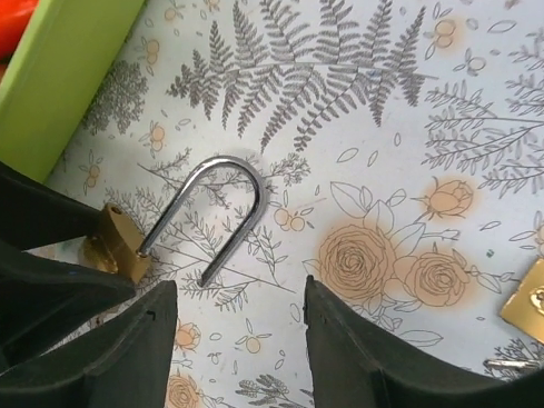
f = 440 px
Is pixel (407, 103) set back farther from the camera than pixel (154, 329)?
Options: Yes | No
Answer: Yes
Is pixel (151, 2) or is pixel (437, 111) the farther one from the camera?
Options: pixel (437, 111) | pixel (151, 2)
Answer: pixel (151, 2)
How much deeper does pixel (285, 285) sit in the image than pixel (69, 287)?
Options: 57 mm | 19 mm | 33 mm
Answer: 33 mm
